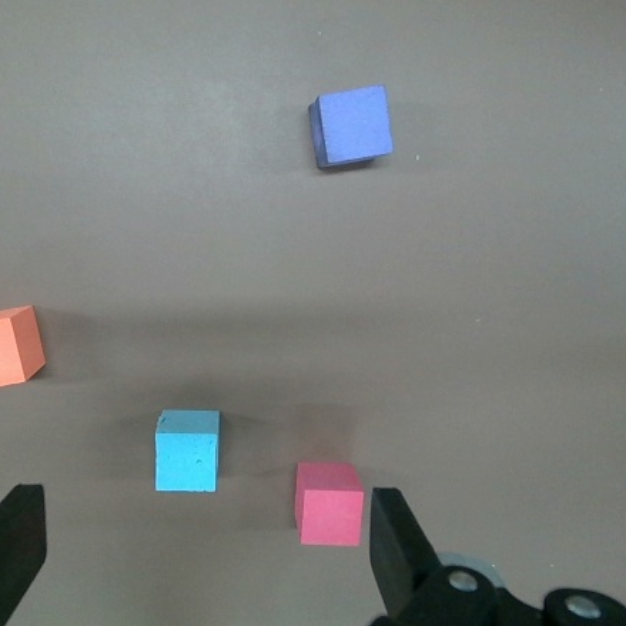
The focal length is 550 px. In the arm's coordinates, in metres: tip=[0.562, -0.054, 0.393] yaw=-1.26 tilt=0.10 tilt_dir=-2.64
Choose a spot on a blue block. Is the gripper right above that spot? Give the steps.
Blue block: at (350, 120)
Where the gripper would land: (227, 280)
Offset right in the image ≈ 0.111 m
Offset up in the image ≈ 0.147 m
Image right, in the arm's axes = (cos(yaw), sin(yaw)) = (cos(-1.26), sin(-1.26)) = (0.306, -0.952)
Image up, in the arm's axes = (-sin(yaw), cos(yaw)) = (0.952, 0.306)
Move = offset right * image right + offset up * image up = 0.111 * (0.306, -0.952) + 0.147 * (0.952, 0.306) = (0.174, -0.061) m
New position = tip + move = (0.562, -0.054) + (0.174, -0.061) = (0.736, -0.115) m
Length of the move = sqrt(0.174^2 + (-0.061)^2) = 0.184 m
Lined up (within 0.02 m)? 0.184 >= 0.02, so no
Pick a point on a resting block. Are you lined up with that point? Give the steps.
Resting block: at (186, 434)
Where the gripper would land: (227, 280)
Offset right in the image ≈ -0.041 m
Offset up in the image ≈ -0.132 m
Image right, in the arm's axes = (cos(yaw), sin(yaw)) = (cos(-1.26), sin(-1.26)) = (0.306, -0.952)
Image up, in the arm's axes = (-sin(yaw), cos(yaw)) = (0.952, 0.306)
Move = offset right * image right + offset up * image up = -0.041 * (0.306, -0.952) + (-0.132) * (0.952, 0.306) = (-0.138, -0.001) m
New position = tip + move = (0.562, -0.054) + (-0.138, -0.001) = (0.424, -0.055) m
Length of the move = sqrt((-0.138)^2 + (-0.001)^2) = 0.138 m
Lined up (within 0.02 m)? 0.138 >= 0.02, so no
